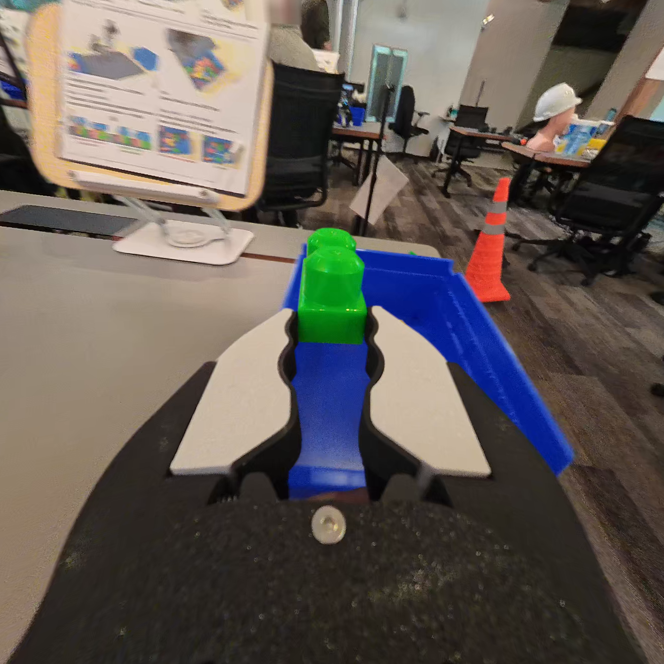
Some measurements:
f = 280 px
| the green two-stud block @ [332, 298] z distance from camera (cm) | 12 |
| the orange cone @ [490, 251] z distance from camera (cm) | 169 |
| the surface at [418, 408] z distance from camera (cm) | 8 |
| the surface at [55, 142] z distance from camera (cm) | 41 |
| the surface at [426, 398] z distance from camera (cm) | 8 |
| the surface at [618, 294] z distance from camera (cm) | 216 |
